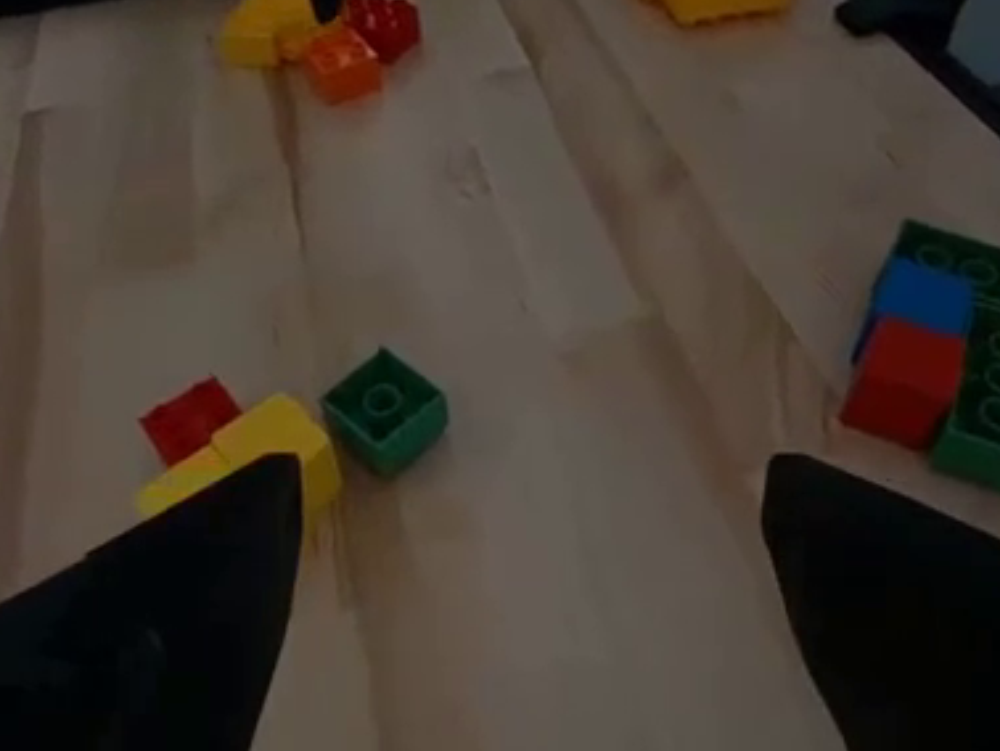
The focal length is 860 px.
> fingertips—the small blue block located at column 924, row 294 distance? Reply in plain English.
Distance from the fingertips to the small blue block located at column 924, row 294: 0.25 metres.
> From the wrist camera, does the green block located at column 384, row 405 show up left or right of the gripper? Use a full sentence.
The green block located at column 384, row 405 is positioned to the gripper's left.
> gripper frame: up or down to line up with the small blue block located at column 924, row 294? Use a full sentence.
To aim directly at the small blue block located at column 924, row 294, the end effector must shift, in its own frame, down.
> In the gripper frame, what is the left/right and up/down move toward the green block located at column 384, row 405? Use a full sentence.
To center the green block located at column 384, row 405 on the tool axis, the gripper moves 0.04 metres to the left and 0.07 metres down.
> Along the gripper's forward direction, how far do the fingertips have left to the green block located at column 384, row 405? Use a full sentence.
Moving straight along its axis, the tool tip reaches the level of the green block located at column 384, row 405 after 0.18 metres.
